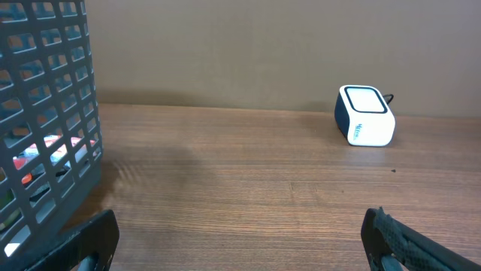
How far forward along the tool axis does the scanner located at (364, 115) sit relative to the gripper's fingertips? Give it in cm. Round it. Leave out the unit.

36

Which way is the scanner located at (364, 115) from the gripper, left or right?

right

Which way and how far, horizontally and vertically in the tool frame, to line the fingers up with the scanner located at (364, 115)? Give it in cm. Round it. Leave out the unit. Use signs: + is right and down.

23, 10

